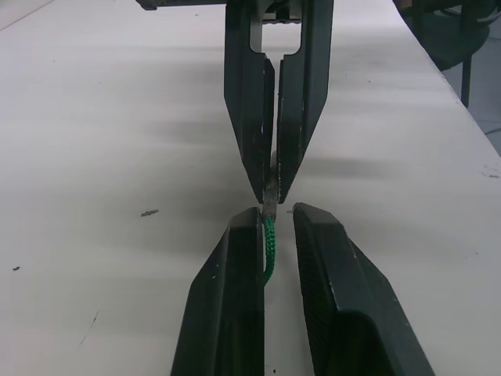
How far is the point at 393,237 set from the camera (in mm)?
118

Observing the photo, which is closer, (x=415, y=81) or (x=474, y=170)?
(x=474, y=170)

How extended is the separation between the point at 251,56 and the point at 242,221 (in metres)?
0.051

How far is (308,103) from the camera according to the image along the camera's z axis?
0.312 feet

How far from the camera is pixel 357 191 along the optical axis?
5.27 inches

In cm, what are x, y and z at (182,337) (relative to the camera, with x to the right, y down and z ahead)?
(-1.3, 2.9, 5.9)

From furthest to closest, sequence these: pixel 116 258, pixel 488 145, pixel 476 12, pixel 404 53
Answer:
1. pixel 476 12
2. pixel 404 53
3. pixel 488 145
4. pixel 116 258

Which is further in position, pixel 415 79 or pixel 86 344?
pixel 415 79

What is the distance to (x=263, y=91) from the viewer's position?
0.093 m

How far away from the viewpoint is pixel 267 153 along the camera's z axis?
0.098 metres

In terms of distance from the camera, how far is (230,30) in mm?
98

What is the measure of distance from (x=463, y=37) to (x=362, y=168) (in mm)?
1137

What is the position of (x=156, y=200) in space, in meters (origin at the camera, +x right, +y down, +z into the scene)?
(-0.041, 0.006, 0.136)

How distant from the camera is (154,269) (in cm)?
11.1

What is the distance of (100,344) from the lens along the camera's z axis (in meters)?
0.094
